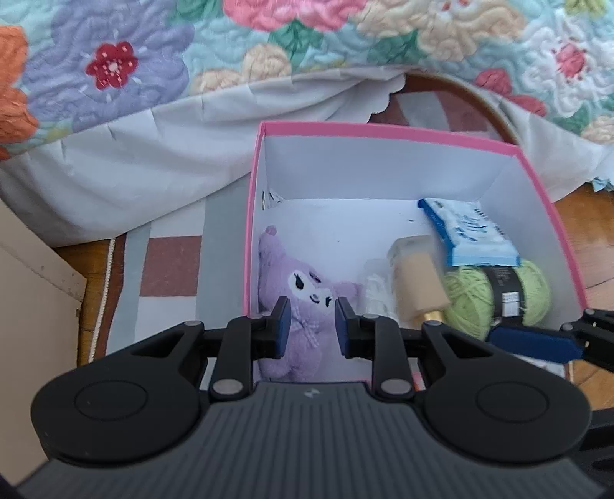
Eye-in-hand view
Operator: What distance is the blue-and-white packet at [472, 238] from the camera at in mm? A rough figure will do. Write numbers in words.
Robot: Two hundred forty-six millimetres.
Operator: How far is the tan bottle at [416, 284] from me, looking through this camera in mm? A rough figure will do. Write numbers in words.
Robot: Two hundred sixteen millimetres.
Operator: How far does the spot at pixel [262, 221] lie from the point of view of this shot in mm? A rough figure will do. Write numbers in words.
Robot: Two hundred forty-eight millimetres.
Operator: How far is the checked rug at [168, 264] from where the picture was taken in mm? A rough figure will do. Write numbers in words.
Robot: Two hundred seventy-eight millimetres.
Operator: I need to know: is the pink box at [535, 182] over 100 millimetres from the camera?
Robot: Yep.
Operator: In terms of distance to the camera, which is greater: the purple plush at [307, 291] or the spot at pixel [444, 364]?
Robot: The purple plush at [307, 291].
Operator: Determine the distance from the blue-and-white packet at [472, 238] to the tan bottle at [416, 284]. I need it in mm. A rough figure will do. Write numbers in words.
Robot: Eighty-six millimetres.
